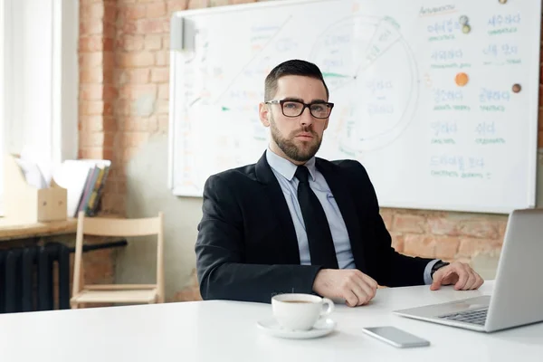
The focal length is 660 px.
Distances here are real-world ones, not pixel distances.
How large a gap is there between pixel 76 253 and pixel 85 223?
0.18 m

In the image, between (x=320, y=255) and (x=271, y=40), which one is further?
(x=271, y=40)

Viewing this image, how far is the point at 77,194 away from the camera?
12.8ft

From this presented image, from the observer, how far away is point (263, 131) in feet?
12.0

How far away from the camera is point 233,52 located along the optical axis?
12.3ft

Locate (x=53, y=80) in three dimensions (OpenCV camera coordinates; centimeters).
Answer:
(-133, -62, 404)

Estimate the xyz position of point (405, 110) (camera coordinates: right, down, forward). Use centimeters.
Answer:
(66, -34, 322)

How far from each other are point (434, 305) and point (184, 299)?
266cm

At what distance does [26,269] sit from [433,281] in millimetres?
2454

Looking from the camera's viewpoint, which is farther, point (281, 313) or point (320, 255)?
point (320, 255)

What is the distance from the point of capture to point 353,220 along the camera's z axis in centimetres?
206

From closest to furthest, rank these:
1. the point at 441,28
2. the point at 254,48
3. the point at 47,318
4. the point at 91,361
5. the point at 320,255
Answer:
1. the point at 91,361
2. the point at 47,318
3. the point at 320,255
4. the point at 441,28
5. the point at 254,48

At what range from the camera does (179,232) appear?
399 centimetres

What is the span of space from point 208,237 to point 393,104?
172 cm

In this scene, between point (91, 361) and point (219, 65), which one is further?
point (219, 65)

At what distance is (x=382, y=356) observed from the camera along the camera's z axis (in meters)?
1.12

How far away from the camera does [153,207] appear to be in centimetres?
408

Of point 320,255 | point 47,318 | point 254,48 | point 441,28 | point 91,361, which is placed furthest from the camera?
point 254,48

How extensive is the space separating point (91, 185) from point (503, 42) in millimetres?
2422

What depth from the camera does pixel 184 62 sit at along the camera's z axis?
3.91 m

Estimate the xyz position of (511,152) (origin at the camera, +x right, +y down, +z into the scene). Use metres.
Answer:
(1.07, -0.13, 2.94)

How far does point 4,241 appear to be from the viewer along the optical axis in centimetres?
355

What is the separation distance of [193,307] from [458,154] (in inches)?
76.9
